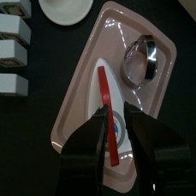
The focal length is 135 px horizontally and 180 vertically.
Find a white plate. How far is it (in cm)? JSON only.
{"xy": [68, 6], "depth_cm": 24.3}
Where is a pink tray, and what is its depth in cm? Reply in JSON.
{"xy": [81, 92], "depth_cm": 23.0}
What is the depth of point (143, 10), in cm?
26.1
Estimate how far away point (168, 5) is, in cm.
26.7
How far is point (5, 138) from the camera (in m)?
0.21
